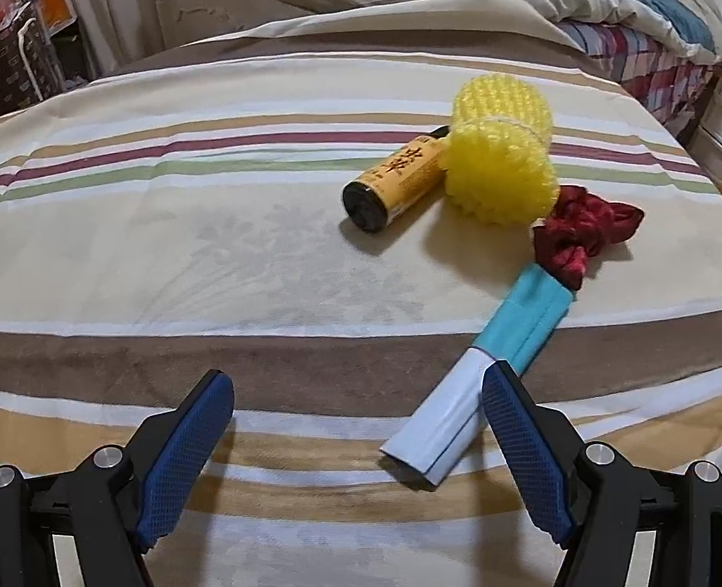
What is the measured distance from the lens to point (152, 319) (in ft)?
0.471

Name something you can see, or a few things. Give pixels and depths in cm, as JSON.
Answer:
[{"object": "tube", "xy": [398, 182], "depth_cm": 16.0}]

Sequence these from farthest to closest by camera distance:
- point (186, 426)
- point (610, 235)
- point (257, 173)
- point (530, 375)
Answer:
point (257, 173)
point (610, 235)
point (530, 375)
point (186, 426)

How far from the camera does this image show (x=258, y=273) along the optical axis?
0.518ft

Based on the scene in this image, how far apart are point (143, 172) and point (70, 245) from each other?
0.058m

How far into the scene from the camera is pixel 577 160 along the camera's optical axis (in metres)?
0.208

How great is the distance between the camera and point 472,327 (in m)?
0.146

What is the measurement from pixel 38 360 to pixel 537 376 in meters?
0.195

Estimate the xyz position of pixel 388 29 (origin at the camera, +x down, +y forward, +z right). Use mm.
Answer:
(-214, 284, 24)

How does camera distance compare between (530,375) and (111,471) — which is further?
(530,375)

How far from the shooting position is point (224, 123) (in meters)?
0.220

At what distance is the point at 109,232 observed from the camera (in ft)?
0.554

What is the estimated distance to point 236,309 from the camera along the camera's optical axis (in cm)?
14.8

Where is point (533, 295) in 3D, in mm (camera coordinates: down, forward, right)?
(2, 146, 65)

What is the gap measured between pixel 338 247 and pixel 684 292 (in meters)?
0.170

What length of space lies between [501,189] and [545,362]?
0.066m

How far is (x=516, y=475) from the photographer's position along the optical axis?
0.090 meters

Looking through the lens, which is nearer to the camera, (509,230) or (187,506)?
(187,506)
